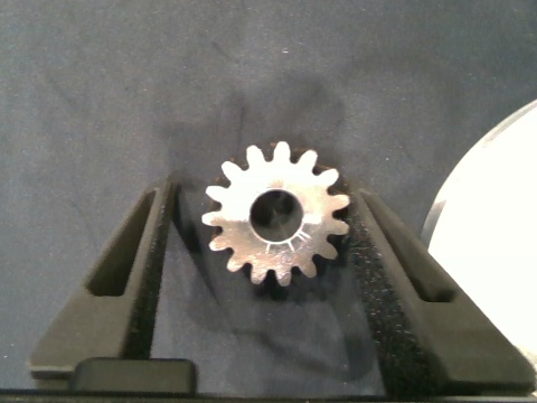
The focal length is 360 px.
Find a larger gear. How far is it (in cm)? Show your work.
Pixel: (276, 222)
Opposite edges: (273, 270), (279, 142)
Apparent span = √((279 − 273)² + (270 − 142)²) = 128 px
Real span ≈ 4.1 cm
Distance from the camera = focal length × real span / apparent span = 360 × 4.1 / 128 = 11.5 cm
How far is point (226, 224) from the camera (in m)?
0.12
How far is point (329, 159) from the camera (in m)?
0.12
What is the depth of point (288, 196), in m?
0.12
